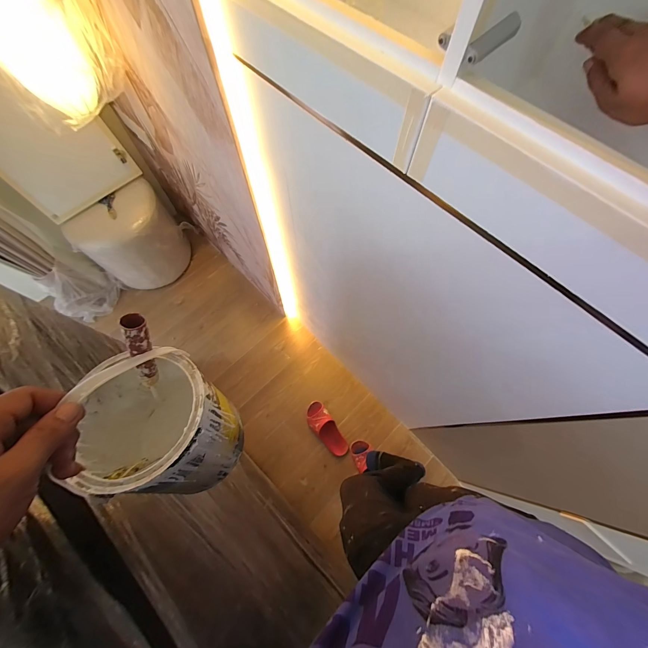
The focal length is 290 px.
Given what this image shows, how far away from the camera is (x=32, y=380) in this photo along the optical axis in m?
0.52

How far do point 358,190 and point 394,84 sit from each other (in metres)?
0.27

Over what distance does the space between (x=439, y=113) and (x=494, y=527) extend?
0.46m

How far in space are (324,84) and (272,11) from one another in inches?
4.16

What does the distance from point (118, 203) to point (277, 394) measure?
1173 mm

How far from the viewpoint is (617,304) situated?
474mm

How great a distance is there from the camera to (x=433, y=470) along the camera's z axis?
4.294 ft

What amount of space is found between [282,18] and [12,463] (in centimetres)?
56.1

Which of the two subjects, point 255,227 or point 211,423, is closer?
point 211,423

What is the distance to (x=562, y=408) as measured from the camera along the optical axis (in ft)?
1.80

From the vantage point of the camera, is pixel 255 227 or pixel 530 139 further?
pixel 255 227

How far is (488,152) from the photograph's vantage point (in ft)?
1.01

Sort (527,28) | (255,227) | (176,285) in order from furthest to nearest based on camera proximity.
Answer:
(176,285) > (255,227) > (527,28)

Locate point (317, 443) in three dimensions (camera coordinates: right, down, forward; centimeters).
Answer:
(-3.3, 56.6, 136.2)

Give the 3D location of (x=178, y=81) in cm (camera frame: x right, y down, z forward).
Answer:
(-33.2, -55.5, 65.9)

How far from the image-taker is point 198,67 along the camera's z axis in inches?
22.43

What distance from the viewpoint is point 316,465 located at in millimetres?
1338

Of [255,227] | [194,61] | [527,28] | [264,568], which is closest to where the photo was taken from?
[527,28]

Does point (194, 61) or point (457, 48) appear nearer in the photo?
point (457, 48)

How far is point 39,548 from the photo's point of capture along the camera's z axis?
0.31 m

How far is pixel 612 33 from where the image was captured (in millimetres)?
325

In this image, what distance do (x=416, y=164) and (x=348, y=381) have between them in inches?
48.97

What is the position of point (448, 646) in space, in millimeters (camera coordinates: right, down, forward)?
(84, 218, 194)
